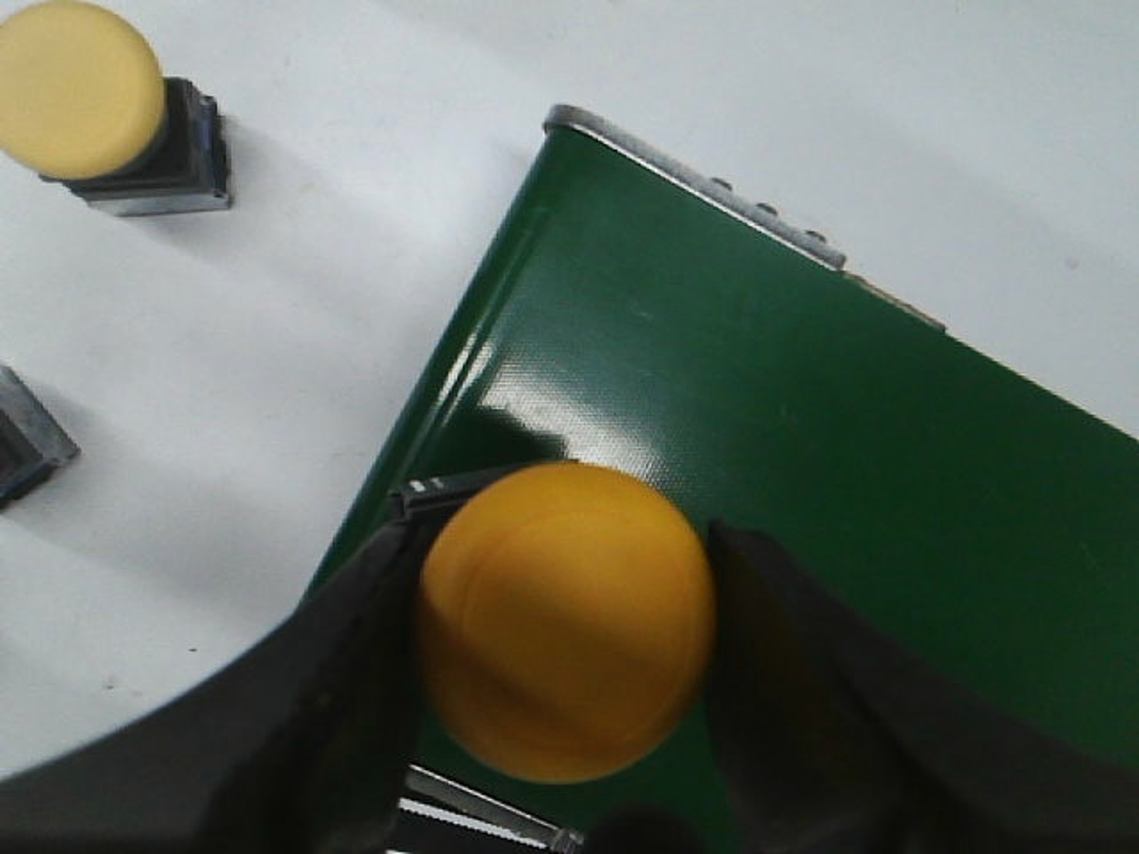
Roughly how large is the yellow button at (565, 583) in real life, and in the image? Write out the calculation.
Actual size: about 3.9 cm
Edges: (565, 463), (565, 781)
Size in the image = 781 - 463 = 318 px
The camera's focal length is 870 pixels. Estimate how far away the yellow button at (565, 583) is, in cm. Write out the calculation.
Distance = focal length * actual size / size in the image = 870 * 3.9 / 318 = 10.7 cm
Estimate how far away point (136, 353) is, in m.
0.260
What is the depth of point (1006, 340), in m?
0.299
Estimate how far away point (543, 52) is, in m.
0.276
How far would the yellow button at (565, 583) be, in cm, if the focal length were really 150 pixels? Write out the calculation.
Distance = focal length * actual size / size in the image = 150 * 3.9 / 318 = 1.8 cm
